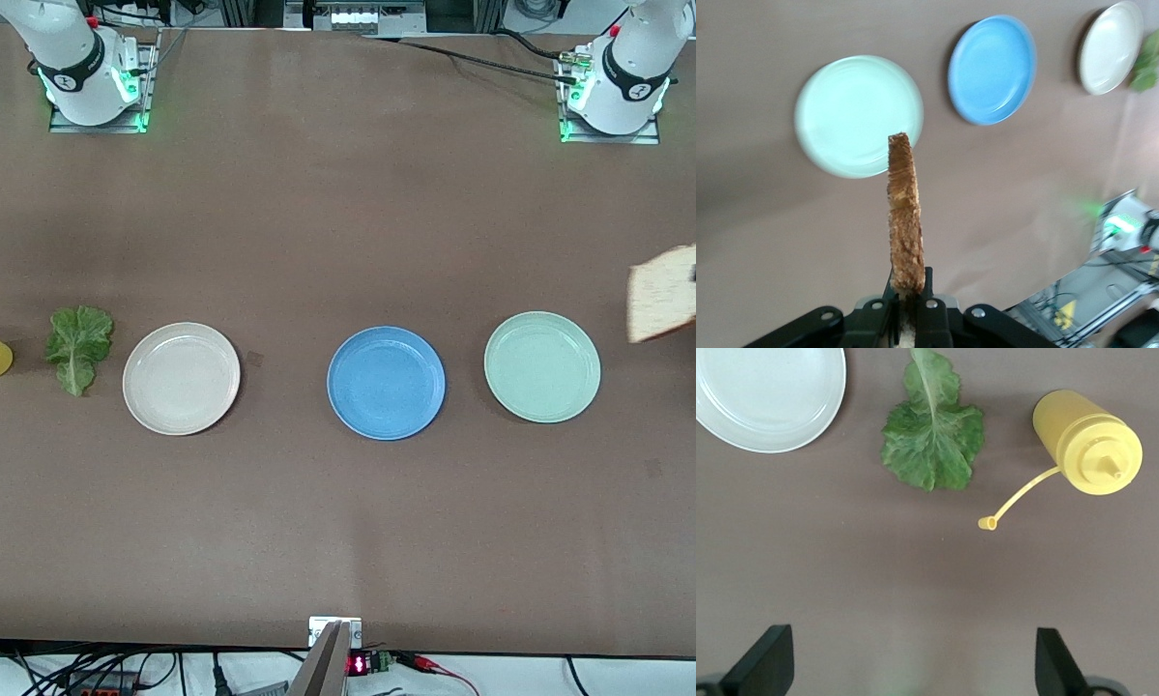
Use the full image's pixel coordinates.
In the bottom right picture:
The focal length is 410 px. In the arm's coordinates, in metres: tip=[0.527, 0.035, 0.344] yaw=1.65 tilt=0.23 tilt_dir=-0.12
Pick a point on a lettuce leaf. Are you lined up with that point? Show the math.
Lettuce leaf: pixel (932, 431)
Spot straight below the gripper: (947, 442)
Gap right in the image ~ -0.017 m
Gap up in the image ~ 0.013 m
Image right, in the arm's axes = (cos(yaw), sin(yaw)) = (cos(1.65), sin(1.65)) = (-0.079, 0.997)
Image up, in the arm's axes = (-sin(yaw), cos(yaw)) = (-0.997, -0.079)
Move = gap right * image right + gap up * image up = -0.017 * (-0.079, 0.997) + 0.013 * (-0.997, -0.079) = (-0.012, -0.018) m
Target = tip + move = (0.527, 0.035) + (-0.012, -0.018) = (0.515, 0.017) m
Distance to move = sqrt((-0.012)**2 + (-0.018)**2) = 0.022 m
Lined up (within 0.02 m)? 0.022 >= 0.02, so no
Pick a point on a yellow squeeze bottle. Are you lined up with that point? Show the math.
Yellow squeeze bottle: pixel (1089, 441)
Spot straight below the gripper: (947, 442)
Gap right in the image ~ 0.114 m
Gap up in the image ~ 0.037 m
Image right, in the arm's axes = (cos(yaw), sin(yaw)) = (cos(1.65), sin(1.65)) = (-0.079, 0.997)
Image up, in the arm's axes = (-sin(yaw), cos(yaw)) = (-0.997, -0.079)
Move = gap right * image right + gap up * image up = 0.114 * (-0.079, 0.997) + 0.037 * (-0.997, -0.079) = (-0.046, 0.111) m
Target = tip + move = (0.527, 0.035) + (-0.046, 0.111) = (0.481, 0.146) m
Distance to move = sqrt((-0.046)**2 + 0.111**2) = 0.120 m
Lined up (within 0.02 m)? 0.120 >= 0.02, so no
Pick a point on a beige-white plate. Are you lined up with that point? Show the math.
Beige-white plate: pixel (755, 355)
Spot straight below the gripper: (947, 442)
Gap right in the image ~ -0.215 m
Gap up in the image ~ 0.097 m
Image right, in the arm's axes = (cos(yaw), sin(yaw)) = (cos(1.65), sin(1.65)) = (-0.079, 0.997)
Image up, in the arm's axes = (-sin(yaw), cos(yaw)) = (-0.997, -0.079)
Move = gap right * image right + gap up * image up = -0.215 * (-0.079, 0.997) + 0.097 * (-0.997, -0.079) = (-0.080, -0.222) m
Target = tip + move = (0.527, 0.035) + (-0.080, -0.222) = (0.447, -0.187) m
Distance to move = sqrt((-0.080)**2 + (-0.222)**2) = 0.236 m
Lined up (within 0.02 m)? 0.236 >= 0.02, so no
